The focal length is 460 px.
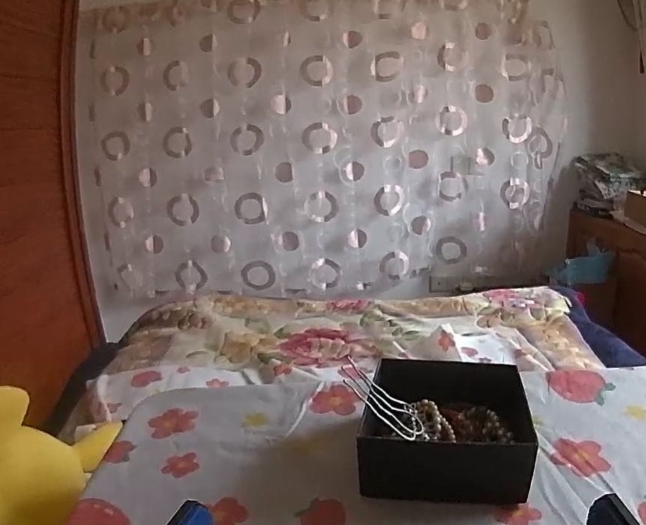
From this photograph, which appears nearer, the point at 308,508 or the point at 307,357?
the point at 308,508

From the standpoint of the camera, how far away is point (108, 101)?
1.982m

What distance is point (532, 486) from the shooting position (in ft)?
0.985

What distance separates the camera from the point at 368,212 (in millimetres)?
2173

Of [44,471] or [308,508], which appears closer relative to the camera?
[308,508]

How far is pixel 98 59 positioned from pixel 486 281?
7.384ft

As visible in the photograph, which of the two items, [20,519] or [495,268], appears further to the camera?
[495,268]

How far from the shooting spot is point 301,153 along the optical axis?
2097 mm

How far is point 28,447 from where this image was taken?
53.2 centimetres

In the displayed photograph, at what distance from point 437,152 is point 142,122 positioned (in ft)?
4.547

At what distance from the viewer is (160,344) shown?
120.1 cm

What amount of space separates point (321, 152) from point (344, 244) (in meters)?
0.452

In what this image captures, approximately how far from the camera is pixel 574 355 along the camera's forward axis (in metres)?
1.056

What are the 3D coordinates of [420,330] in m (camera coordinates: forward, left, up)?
(1.262, -0.270, -0.188)

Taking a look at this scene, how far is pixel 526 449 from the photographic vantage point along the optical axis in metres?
0.267

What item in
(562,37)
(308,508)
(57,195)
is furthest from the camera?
(562,37)

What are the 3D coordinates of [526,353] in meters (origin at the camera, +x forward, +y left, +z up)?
(1.086, -0.520, -0.220)

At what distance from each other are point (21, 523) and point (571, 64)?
2639 millimetres

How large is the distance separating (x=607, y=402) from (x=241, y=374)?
85.0cm

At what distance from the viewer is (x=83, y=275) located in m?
1.215

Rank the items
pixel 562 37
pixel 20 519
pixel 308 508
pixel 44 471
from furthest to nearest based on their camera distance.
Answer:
pixel 562 37 → pixel 44 471 → pixel 20 519 → pixel 308 508

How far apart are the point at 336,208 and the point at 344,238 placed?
0.150 metres

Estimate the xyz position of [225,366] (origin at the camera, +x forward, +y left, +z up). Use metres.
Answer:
(1.113, 0.244, -0.248)
